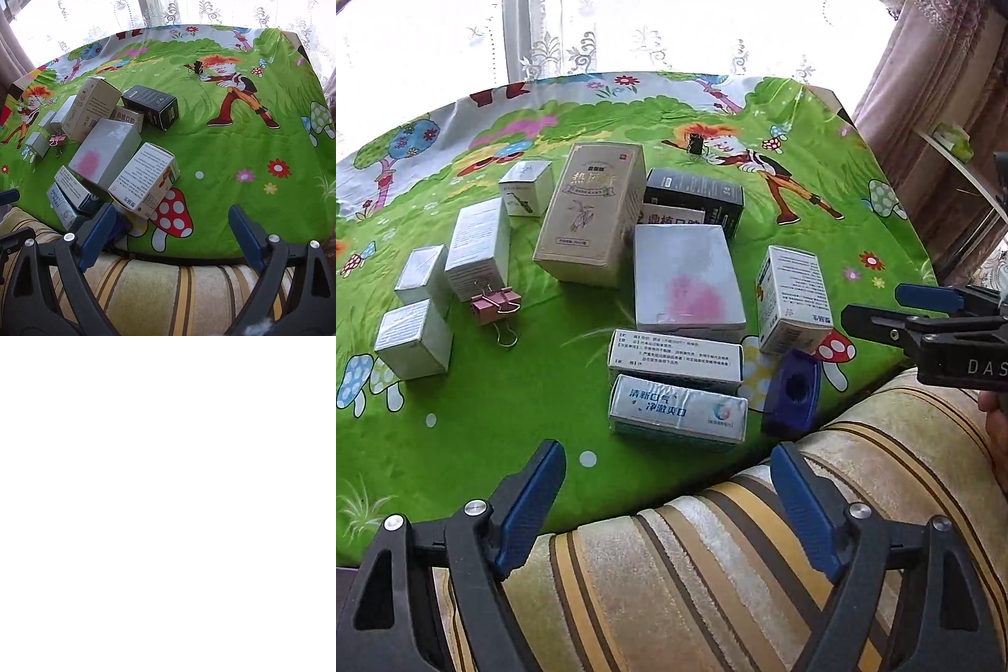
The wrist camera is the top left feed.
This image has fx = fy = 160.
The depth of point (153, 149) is 0.16 metres.
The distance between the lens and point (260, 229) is 0.08 metres.
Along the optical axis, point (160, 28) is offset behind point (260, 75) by 0.13 metres.
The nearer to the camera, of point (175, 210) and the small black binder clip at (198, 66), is point (175, 210).
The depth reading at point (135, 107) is 0.22 metres.
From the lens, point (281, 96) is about 0.21 metres away.
